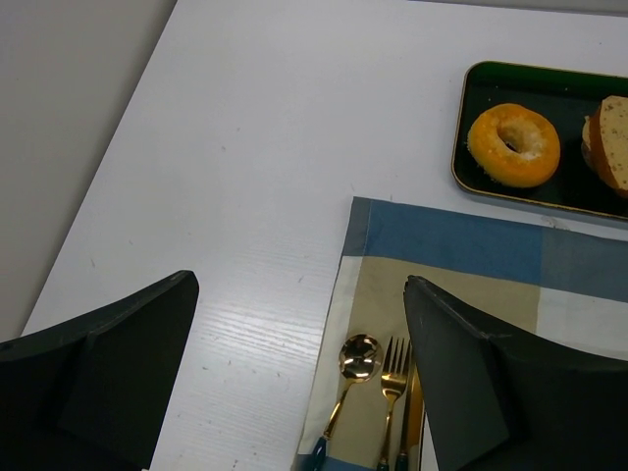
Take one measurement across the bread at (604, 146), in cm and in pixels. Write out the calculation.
True span ≈ 8.7 cm
Edges: (604, 99), (604, 183)
Span in pixels = 183 - 99 = 84 px
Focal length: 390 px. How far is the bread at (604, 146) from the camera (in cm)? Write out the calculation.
Distance from the camera = focal length · true span / span in pixels = 390 · 8.7 / 84 = 40.4 cm
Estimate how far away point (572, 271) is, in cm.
37.7
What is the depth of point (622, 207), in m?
0.399
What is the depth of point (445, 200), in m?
0.427
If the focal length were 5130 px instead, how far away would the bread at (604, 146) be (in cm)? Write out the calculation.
Distance from the camera = focal length · true span / span in pixels = 5130 · 8.7 / 84 = 531.3 cm
